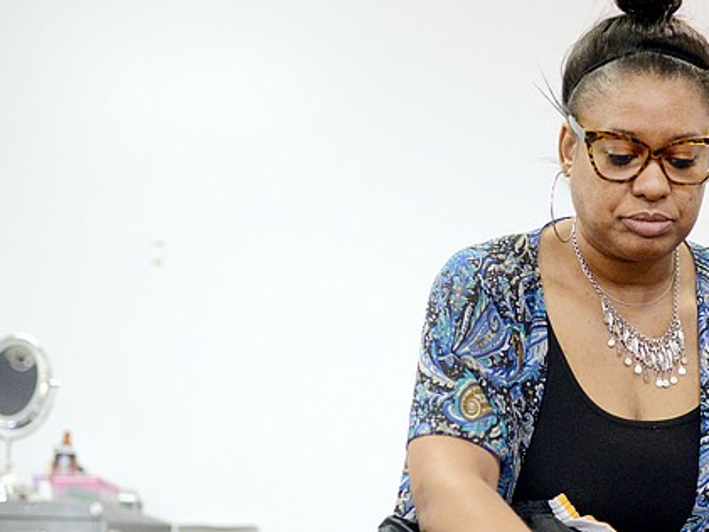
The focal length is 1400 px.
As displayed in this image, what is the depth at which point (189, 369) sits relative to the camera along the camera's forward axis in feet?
12.6

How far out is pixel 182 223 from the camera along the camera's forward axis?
397 cm

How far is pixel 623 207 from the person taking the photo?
4.82ft

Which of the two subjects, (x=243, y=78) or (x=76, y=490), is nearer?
(x=76, y=490)

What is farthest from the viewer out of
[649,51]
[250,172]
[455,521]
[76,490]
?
[250,172]

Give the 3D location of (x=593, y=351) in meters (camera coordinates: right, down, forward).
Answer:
(0.25, 0.09, 1.48)

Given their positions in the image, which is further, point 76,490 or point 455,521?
point 76,490

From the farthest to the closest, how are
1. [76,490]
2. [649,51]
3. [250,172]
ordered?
1. [250,172]
2. [76,490]
3. [649,51]

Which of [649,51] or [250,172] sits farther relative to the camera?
[250,172]

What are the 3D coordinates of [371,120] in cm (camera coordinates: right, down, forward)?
(5, -42, 404)

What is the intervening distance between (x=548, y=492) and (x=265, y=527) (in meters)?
2.41

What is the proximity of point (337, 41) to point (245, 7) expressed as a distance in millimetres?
303

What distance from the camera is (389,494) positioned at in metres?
3.74

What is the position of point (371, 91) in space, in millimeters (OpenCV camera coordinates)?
(48, -500, 4065)

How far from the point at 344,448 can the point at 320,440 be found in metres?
0.07

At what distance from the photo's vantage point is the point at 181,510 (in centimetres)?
373

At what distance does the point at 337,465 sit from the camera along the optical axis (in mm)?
3756

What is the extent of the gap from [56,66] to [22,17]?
20 cm

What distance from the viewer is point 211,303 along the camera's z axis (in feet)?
12.8

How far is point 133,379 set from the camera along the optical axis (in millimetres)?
3848

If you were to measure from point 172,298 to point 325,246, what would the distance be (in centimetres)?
45

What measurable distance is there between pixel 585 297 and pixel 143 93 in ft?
9.12

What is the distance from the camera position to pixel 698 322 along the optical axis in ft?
4.99
